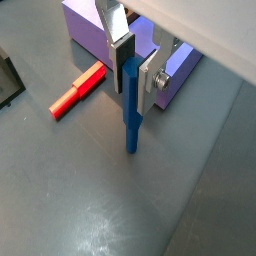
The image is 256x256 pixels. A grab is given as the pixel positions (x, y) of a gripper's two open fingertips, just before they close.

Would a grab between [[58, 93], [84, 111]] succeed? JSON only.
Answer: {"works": true}

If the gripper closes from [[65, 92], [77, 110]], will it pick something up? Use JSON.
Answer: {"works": true}

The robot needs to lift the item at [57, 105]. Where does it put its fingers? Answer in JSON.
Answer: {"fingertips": [[62, 91], [100, 96]]}

